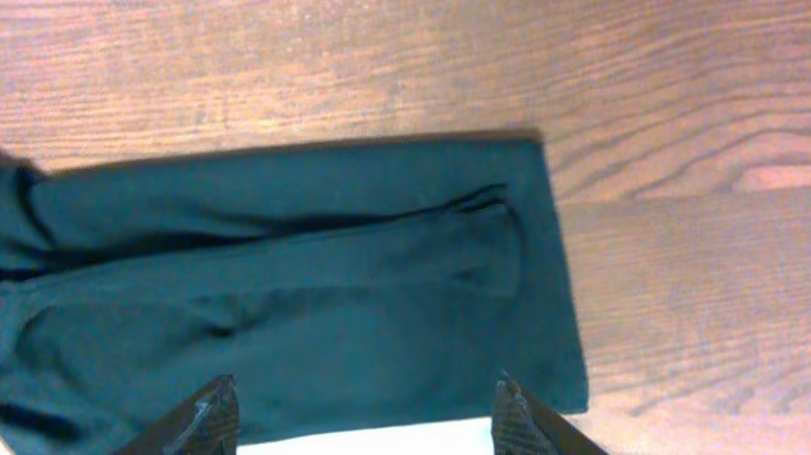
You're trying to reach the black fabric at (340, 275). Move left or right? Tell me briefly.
Left, no doubt.
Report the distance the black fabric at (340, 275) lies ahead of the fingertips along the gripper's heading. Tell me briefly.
Looks like 10.3 inches.
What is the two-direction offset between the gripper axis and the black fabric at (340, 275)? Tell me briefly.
It's 0.9 inches left and 4.2 inches down.
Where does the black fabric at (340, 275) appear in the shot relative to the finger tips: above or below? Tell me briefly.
The black fabric at (340, 275) appears above the finger tips in the shot.
